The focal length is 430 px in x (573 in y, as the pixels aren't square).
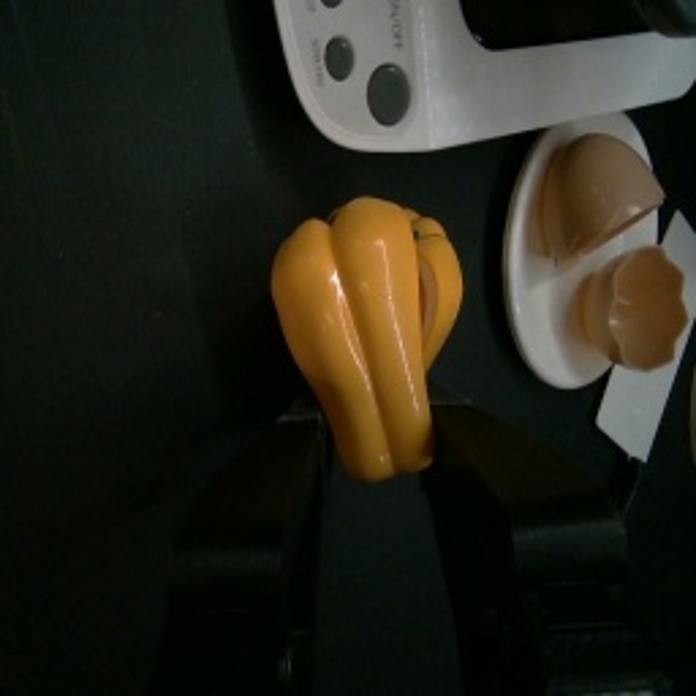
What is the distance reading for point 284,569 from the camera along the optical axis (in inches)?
2.77

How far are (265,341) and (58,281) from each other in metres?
0.059

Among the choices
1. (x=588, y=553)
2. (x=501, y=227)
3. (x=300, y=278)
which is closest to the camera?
(x=588, y=553)

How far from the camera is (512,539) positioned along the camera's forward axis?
71mm

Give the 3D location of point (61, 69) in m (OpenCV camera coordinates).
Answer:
(-0.075, -0.054, 0.110)

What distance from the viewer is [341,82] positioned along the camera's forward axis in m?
0.117

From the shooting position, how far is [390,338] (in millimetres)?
101

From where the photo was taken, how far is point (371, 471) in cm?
10.7

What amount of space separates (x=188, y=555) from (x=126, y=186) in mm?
86

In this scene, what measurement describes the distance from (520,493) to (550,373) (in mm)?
138

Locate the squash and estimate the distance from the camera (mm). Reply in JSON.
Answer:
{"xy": [368, 327], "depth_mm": 101}

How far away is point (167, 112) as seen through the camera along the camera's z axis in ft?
0.401

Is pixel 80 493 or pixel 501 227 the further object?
pixel 501 227

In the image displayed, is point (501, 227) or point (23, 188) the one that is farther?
point (501, 227)

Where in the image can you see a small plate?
(607,246)

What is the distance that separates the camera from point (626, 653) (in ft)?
0.208

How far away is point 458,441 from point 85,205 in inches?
4.26

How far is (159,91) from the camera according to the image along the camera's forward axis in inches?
4.75

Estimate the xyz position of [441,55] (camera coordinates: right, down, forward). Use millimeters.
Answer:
(27, -64, 124)
